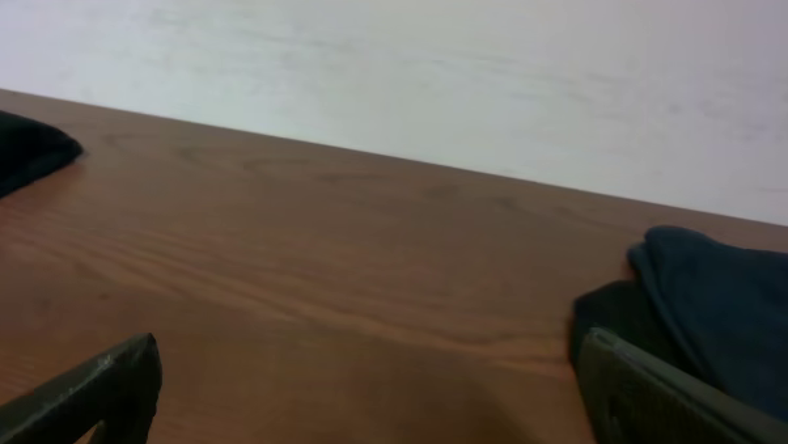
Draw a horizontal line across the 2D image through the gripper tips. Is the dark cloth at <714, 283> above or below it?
The dark cloth at <714, 283> appears above the gripper tips in the 2D image.
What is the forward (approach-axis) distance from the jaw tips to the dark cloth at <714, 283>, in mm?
The forward offset of the dark cloth at <714, 283> from the gripper's fingertips along the tool axis is 222 mm.
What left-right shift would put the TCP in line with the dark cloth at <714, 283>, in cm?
Measured sideways from the fingers, the position of the dark cloth at <714, 283> is 28.7 cm right.
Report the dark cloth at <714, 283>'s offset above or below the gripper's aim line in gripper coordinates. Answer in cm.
In the tool frame, the vertical correction needed to align with the dark cloth at <714, 283> is 12.8 cm down.
